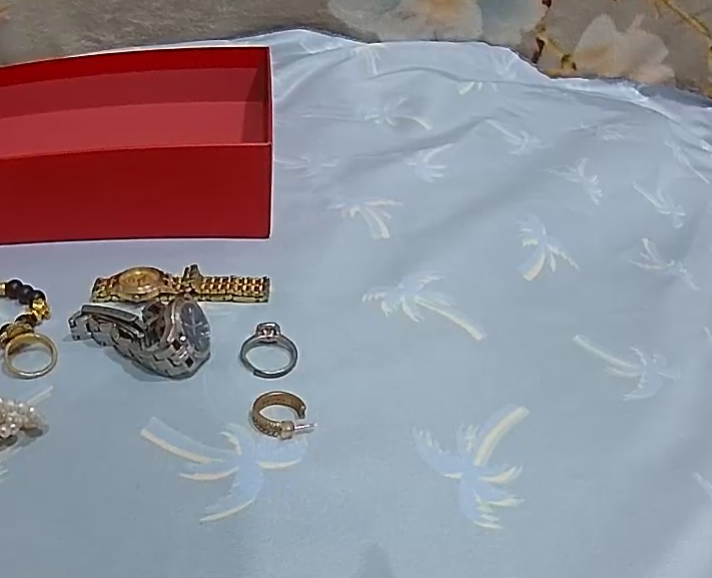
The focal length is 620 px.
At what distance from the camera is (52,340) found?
0.220 metres

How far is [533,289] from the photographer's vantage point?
289 millimetres

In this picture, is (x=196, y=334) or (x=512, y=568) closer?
(x=512, y=568)

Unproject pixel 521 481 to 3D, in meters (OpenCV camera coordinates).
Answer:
(0.054, 0.058, 0.185)

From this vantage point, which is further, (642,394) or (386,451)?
(642,394)

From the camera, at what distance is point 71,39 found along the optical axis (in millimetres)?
563

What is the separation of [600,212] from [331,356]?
0.234 m

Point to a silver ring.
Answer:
[268, 349]

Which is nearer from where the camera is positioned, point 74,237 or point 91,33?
point 74,237

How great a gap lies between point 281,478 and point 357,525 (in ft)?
0.089

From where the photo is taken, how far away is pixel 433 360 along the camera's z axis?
232 millimetres

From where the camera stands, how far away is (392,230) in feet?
1.062

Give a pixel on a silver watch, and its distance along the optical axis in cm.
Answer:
(146, 337), 21.3 cm

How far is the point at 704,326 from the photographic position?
0.949 ft

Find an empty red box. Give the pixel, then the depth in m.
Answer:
[66, 206], 0.278 m

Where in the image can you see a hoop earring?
[281, 417]

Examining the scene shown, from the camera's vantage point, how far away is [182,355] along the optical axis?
0.203 m

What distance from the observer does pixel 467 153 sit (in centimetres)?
41.9

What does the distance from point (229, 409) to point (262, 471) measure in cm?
3.0

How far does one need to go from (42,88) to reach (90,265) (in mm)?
284

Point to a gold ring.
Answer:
(31, 357)

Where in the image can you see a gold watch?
(176,286)

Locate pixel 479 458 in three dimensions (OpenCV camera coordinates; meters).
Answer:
(0.041, 0.052, 0.191)
